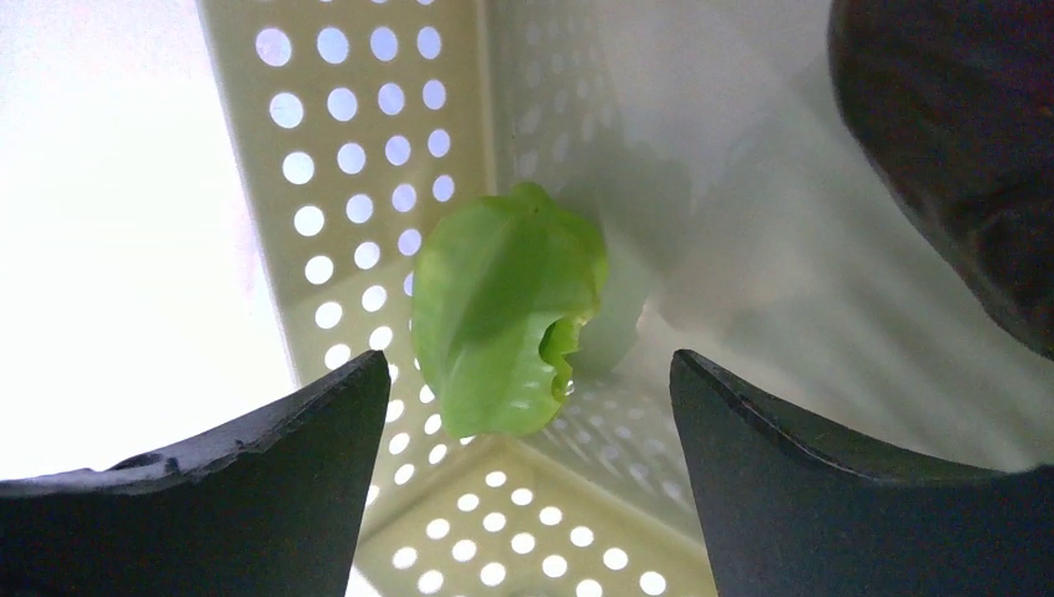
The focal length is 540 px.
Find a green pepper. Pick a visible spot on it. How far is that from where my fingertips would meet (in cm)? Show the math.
Where the fingertips would meet: pixel (529, 362), depth ≈ 14.9 cm
Green pepper: pixel (504, 323), depth ≈ 14.8 cm
Forward = object depth - fingertip depth = 14.8 - 14.9 = -0.1 cm
Right of the fingertips ≈ -0.7 cm
Down from the fingertips ≈ -1.1 cm
Straight-line distance = √(forward² + right² + down²) = √((-0.1)² + (-0.7)² + (-1.1)²) = 1.3 cm
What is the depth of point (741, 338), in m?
0.146
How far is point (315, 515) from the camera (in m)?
0.100
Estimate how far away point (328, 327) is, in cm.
16.2
